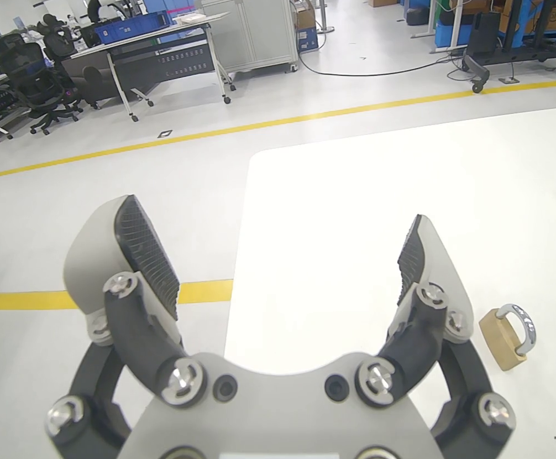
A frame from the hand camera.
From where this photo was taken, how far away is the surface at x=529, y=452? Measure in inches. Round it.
Roughly 7 inches from the viewpoint.

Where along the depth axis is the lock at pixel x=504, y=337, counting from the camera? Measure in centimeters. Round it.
Maybe 22 centimeters.

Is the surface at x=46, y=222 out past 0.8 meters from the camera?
yes

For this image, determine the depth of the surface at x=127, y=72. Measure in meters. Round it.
Roughly 2.55 meters.

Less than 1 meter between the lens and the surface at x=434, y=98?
no

